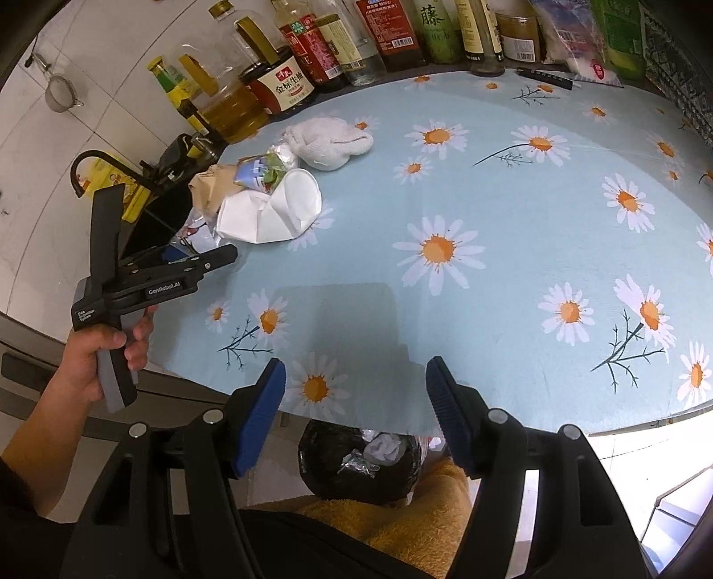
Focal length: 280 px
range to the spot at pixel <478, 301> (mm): 164
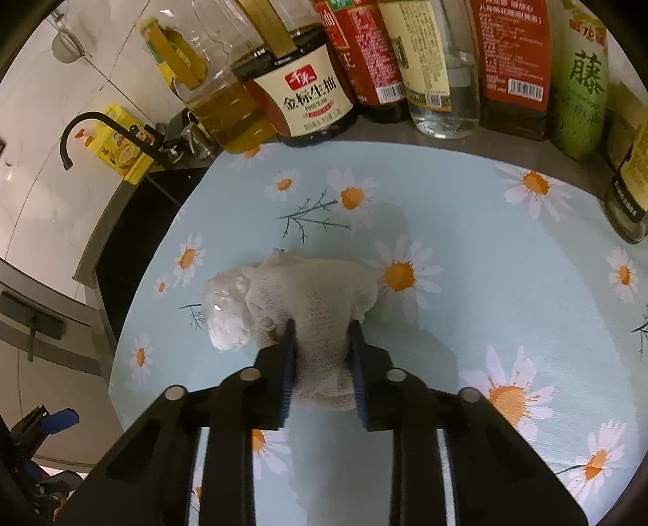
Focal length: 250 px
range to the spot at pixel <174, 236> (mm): 282
